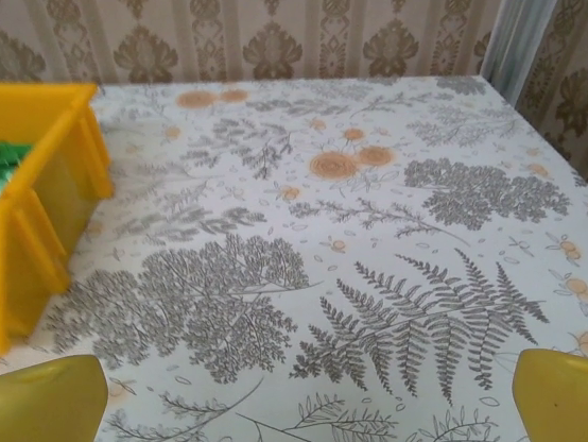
Operator: Is the yellow-orange bin at pixel <37, 216> further back in the scene than the green legos at pixel <0, 157>? (yes/no)
Robot: no
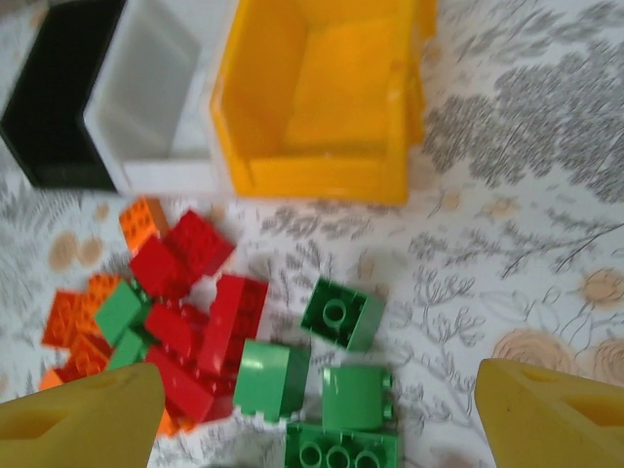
Operator: Is the white bin at pixel <166, 175> further back in the scene than the yellow-orange bin at pixel <321, 180>? (yes/no)
Robot: yes
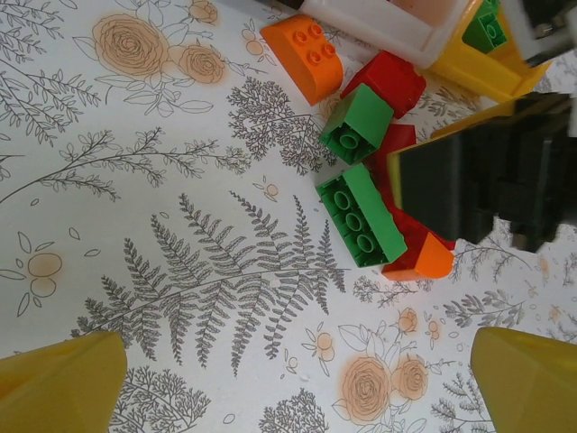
Operator: Is the long green brick at pixel <361, 216> further back in the scene than the spot at <434, 66>? (yes/no)
Robot: no
